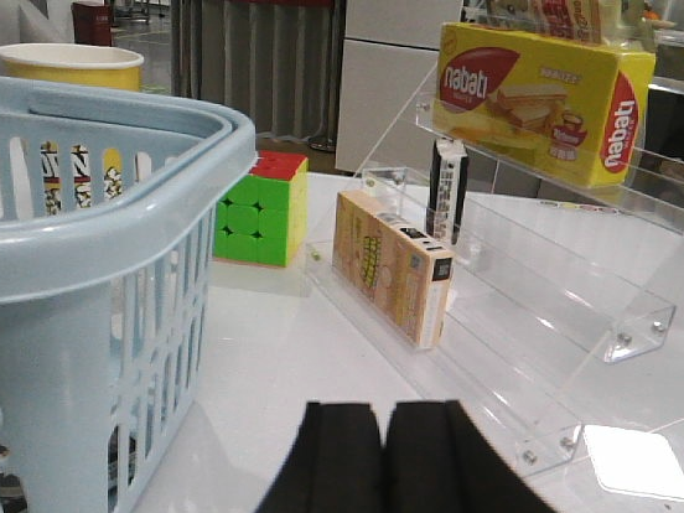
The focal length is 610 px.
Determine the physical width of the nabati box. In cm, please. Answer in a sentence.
That'd be about 9.1 cm.

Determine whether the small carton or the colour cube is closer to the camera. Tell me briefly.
the small carton

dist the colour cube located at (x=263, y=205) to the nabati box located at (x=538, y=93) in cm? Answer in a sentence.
It's about 26.3 cm.

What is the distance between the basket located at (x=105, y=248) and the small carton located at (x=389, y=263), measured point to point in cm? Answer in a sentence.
It comes to 32.1 cm.

